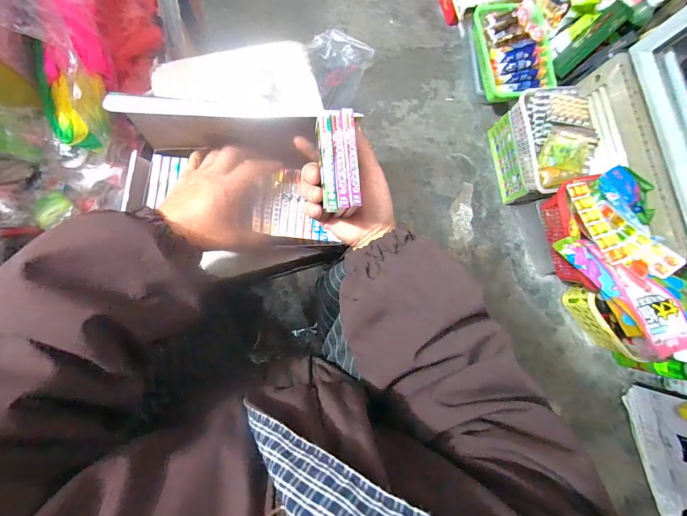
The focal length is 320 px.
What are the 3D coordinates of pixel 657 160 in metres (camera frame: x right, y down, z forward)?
(0.729, -0.227, 0.738)

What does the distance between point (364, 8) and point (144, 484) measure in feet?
4.15

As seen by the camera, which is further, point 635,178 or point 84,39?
point 635,178

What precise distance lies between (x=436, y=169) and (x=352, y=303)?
793 mm

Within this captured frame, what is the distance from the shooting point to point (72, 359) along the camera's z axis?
0.762 ft

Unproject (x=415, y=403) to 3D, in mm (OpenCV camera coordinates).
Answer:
(69, 140, 306)

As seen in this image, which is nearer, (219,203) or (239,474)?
(239,474)

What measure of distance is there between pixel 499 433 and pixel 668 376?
918 millimetres

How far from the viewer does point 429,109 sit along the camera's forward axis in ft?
3.21

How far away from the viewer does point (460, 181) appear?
979mm

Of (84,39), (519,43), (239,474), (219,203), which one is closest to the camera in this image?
(239,474)

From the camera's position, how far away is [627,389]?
927mm

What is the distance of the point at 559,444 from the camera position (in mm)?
253

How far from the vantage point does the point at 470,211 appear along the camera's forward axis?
0.96 metres

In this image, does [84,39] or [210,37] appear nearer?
[84,39]

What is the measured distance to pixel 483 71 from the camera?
890 millimetres

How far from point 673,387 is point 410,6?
1.35 metres

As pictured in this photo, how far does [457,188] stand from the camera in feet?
3.17

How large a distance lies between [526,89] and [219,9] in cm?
88.9

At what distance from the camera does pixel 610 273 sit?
70.7 centimetres

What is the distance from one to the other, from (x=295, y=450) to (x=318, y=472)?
0.069 ft

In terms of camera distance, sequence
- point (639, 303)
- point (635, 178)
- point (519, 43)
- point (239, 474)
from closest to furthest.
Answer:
point (239, 474) < point (639, 303) < point (635, 178) < point (519, 43)

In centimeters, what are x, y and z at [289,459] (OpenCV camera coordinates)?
(-3.1, 11.6, 18.4)
